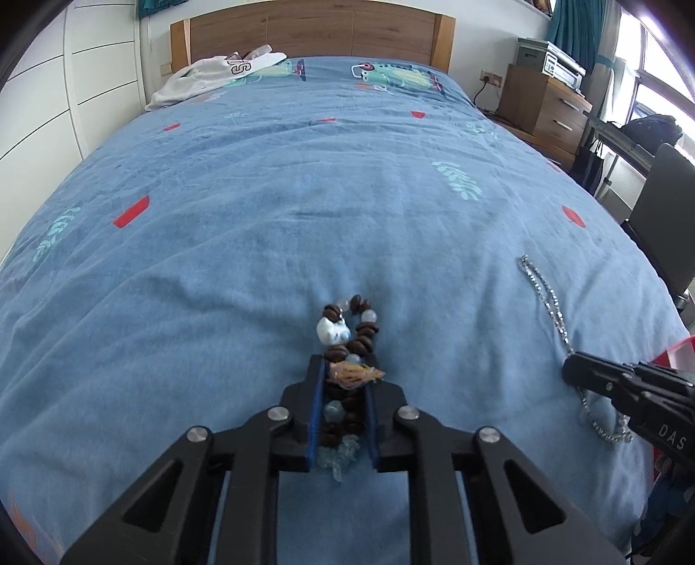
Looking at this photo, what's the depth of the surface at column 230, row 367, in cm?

11.6 cm or so.

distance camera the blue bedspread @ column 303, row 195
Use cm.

Looks like 20.3 cm.

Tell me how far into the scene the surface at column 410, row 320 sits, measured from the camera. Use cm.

Estimated at 13.6 cm.

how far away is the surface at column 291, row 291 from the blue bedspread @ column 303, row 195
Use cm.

Roughly 9.8 cm in a straight line.

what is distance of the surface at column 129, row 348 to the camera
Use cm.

The depth is 11.2 cm.

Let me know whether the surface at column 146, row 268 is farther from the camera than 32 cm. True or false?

False

